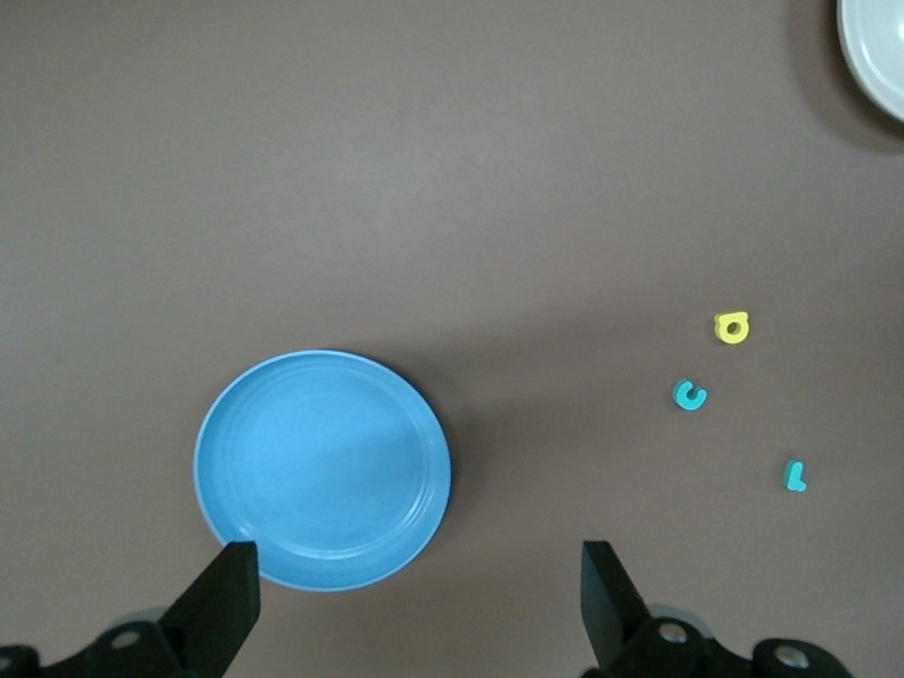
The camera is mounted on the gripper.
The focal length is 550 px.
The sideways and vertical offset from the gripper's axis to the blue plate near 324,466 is 9.7 cm to the left and 6.0 cm down.
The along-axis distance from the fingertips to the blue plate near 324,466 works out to 27.3 cm.
